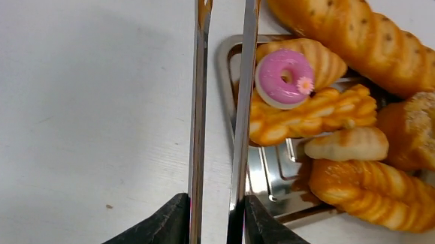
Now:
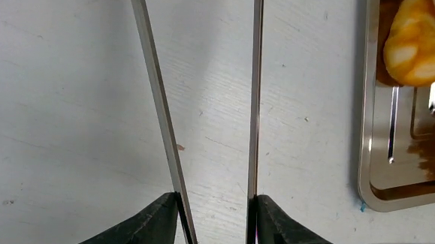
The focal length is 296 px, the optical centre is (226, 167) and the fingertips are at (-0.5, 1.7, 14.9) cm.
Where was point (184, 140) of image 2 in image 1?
[112, 201]
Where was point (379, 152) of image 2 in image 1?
[262, 193]
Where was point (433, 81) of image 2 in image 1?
[283, 140]
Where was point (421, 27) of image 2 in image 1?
[261, 109]
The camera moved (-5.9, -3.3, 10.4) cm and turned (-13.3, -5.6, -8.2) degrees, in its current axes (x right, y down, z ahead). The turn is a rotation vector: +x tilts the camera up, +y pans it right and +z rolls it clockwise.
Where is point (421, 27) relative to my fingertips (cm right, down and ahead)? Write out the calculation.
Same point in image 1: (261, 109)
Lens distortion: small
Corrected for the turn = (261, 109) rotated by (13.3, 5.6, 8.2) degrees = (309, 40)
Shift in x = 309 − 421 = -112 px
Pixels from centre = 309 − 226 = 83 px
Depth = (focal length × move right − pixels from centre × move ahead) ÷ shift = (296 × (-5.9) − 83 × 10.4) ÷ (-112) = (-1746.4 − 863.2) ÷ (-112) = -2609.6 ÷ (-112) = 23.3 cm
Right of the camera ≈ 15.6 cm
Down from the camera ≈ -11.2 cm
Offset = (right, down, depth) − fingertips = (15.6, -11.2, 23.3) − (-0.5, 1.7, 14.9) = (16.1, -12.9, 8.4) cm
Would closing now pinch that exact spot? no
